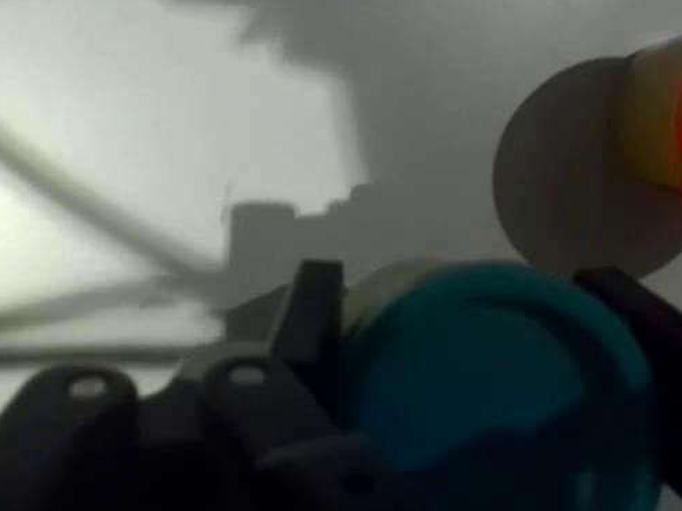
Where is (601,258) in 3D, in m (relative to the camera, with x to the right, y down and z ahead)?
(0.062, 0.000, 0.247)

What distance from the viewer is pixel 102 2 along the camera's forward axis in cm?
21.9

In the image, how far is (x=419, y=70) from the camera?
0.23 meters

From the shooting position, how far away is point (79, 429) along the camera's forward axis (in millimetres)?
110

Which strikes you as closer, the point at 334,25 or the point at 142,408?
the point at 142,408

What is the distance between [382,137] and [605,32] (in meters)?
0.06

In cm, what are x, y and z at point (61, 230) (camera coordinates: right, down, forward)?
(-6.4, -0.6, 22.7)

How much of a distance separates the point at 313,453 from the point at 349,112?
0.457ft

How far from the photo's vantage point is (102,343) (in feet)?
0.76

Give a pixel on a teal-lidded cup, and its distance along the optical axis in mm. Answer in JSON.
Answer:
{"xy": [492, 395], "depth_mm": 143}

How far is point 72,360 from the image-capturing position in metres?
0.24

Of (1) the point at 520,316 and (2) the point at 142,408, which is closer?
(2) the point at 142,408

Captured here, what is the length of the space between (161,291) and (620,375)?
119 mm

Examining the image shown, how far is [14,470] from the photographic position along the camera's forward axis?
0.10 meters

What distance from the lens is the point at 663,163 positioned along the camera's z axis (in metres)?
0.21

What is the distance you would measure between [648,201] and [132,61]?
126 millimetres

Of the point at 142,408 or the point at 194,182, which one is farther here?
the point at 194,182

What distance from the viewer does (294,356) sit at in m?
0.13
